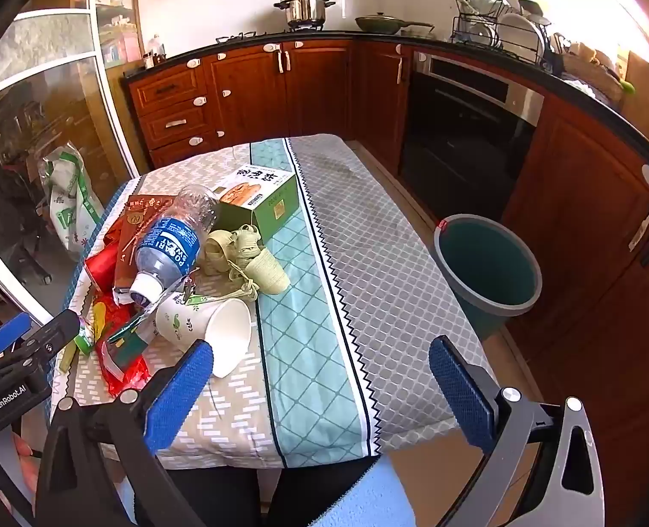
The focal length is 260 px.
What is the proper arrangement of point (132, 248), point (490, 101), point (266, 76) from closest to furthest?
point (132, 248), point (490, 101), point (266, 76)

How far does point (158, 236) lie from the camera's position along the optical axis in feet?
0.714

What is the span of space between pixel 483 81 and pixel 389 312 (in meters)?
0.703

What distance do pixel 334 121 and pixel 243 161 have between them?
1078 millimetres

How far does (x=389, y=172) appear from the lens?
123.4 cm

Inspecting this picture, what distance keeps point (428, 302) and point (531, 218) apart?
0.493m

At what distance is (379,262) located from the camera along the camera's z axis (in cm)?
31.8

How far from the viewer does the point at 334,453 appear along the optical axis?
0.202 m

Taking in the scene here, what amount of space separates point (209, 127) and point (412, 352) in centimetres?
142.9

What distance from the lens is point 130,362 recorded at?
0.191 meters

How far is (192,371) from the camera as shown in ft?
0.283

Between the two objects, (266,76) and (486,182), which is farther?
(266,76)

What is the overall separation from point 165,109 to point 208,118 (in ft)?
0.842

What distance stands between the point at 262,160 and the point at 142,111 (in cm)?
111.6

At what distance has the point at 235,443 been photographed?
0.183m

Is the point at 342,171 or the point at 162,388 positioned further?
the point at 342,171

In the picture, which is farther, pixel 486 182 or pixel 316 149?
pixel 486 182

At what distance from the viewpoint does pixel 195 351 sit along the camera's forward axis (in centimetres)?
9.2

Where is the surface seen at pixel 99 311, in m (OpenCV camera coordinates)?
(-0.301, 0.064, 0.251)

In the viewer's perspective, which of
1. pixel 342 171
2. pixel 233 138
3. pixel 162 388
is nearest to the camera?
pixel 162 388

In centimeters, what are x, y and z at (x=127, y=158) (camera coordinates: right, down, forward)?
(-93.9, -50.7, 92.2)

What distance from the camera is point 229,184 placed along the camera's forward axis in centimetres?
33.6

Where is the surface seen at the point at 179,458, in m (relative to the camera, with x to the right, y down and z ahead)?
(-0.144, 0.194, 0.178)
